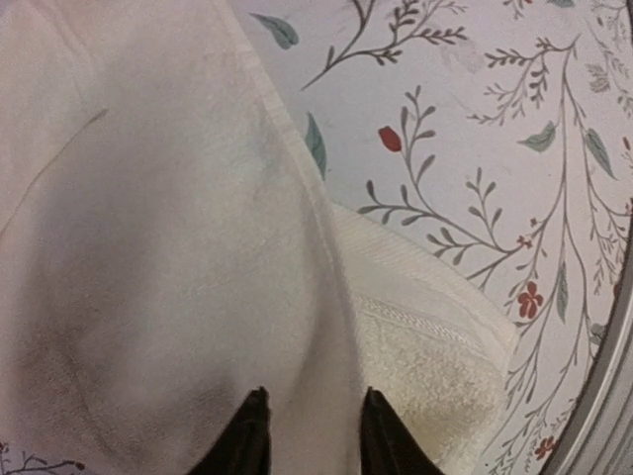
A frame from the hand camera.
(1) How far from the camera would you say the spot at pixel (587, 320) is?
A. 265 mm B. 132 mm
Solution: B
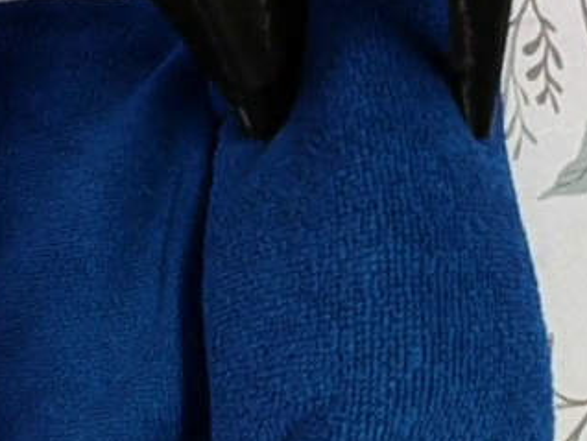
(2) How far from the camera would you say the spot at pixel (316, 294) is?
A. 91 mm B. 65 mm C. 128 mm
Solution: A
